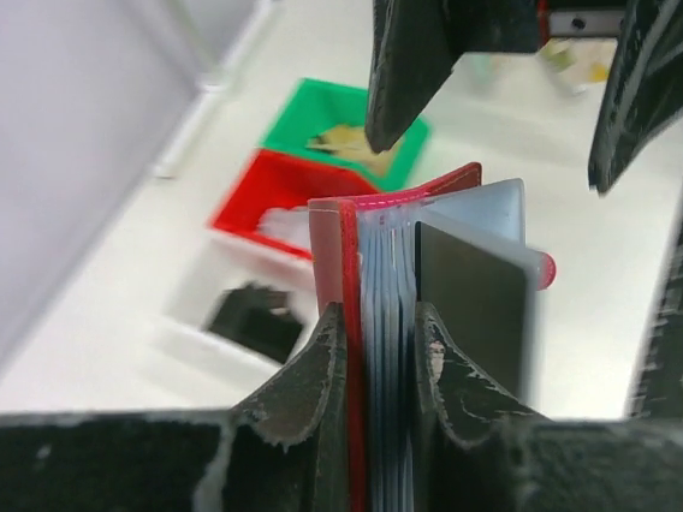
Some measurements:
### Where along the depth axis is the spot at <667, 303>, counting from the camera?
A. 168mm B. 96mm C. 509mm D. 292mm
C

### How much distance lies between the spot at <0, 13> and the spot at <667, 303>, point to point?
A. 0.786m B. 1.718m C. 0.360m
A

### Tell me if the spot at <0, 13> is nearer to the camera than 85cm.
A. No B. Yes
B

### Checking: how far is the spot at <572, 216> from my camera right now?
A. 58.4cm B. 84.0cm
A

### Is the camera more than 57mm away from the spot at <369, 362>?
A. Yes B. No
A

